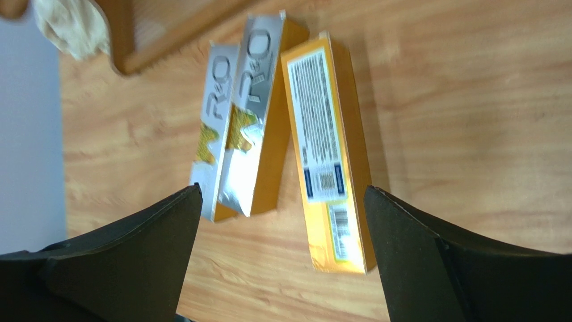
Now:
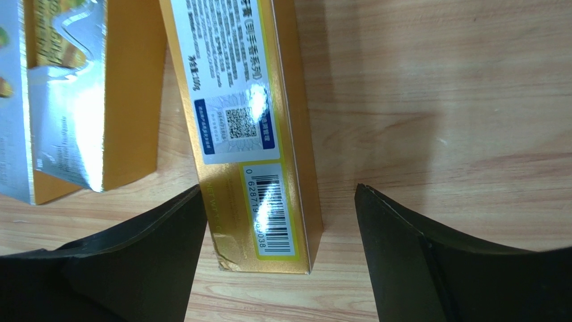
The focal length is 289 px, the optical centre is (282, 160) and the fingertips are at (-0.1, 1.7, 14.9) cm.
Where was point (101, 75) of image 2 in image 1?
[257, 154]
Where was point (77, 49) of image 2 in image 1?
[248, 142]
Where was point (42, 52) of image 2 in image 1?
[232, 142]
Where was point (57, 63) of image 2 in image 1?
[238, 147]
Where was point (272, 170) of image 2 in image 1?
[343, 207]
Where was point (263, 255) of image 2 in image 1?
[338, 259]
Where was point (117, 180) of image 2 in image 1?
[257, 211]
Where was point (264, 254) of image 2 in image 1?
[339, 259]
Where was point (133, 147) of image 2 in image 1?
[266, 193]
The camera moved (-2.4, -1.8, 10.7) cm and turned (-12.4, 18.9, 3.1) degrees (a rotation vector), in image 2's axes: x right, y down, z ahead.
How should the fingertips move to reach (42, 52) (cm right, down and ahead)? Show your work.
Match in image 1: (232, 142)
Lens distortion: small
Corrected for the turn = (232, 142) rotated by (12.4, -18.9, -3.1) degrees = (116, 76)
Disparity in x = 116 - 42 = 74 px
Pixels from centre = 116 - 282 = -166 px
Depth = (focal length * move right - pixels from centre * move ahead) / disparity = (289 * (-2.4) - (-166) * 10.7) / 74 = (-693.6 - (-1776.2)) / 74 = 1082.6 / 74 = 14.6 cm
Right of the camera: about -12.3 cm
Down from the camera: about -5.5 cm
Offset = (right, down, depth) - fingertips = (-12.3, -5.5, 14.6) - (-0.1, 1.7, 14.9) = (-12.2, -7.2, -0.3) cm
Between the fingers? no
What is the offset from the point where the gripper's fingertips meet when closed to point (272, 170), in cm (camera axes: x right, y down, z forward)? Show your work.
Match in image 1: (343, 207)
Lens distortion: small
Corrected for the turn = (343, 207) rotated by (12.4, -18.9, -3.1) degrees = (247, 143)
Disparity in y = 143 - 170 = -27 px
Pixels from centre = 143 - 160 = -17 px
Depth = (focal length * move down - pixels from centre * move ahead) / disparity = (289 * (-1.8) - (-17) * 10.7) / (-27) = (-520.2 - (-181.9)) / (-27) = -338.3 / (-27) = 12.5 cm
Right of the camera = (x - centre x) * depth / focal length = (272 - 282) * 12.5 / 289 = -0.4 cm
Down from the camera = (y - centre y) * depth / focal length = (170 - 160) * 12.5 / 289 = 0.4 cm
Offset = (right, down, depth) - fingertips = (-0.4, 0.4, 12.5) - (-0.1, 1.7, 14.9) = (-0.3, -1.3, -2.4) cm
Between the fingers? no
